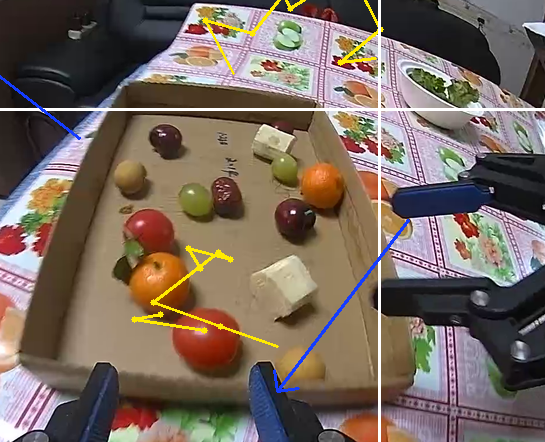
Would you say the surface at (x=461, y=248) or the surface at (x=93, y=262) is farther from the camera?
surface at (x=461, y=248)
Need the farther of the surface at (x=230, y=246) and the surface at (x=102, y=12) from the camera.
surface at (x=102, y=12)
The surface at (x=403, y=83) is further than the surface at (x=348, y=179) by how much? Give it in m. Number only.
0.193
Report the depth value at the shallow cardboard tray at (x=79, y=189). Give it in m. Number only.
0.222
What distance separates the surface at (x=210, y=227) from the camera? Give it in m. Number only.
0.255
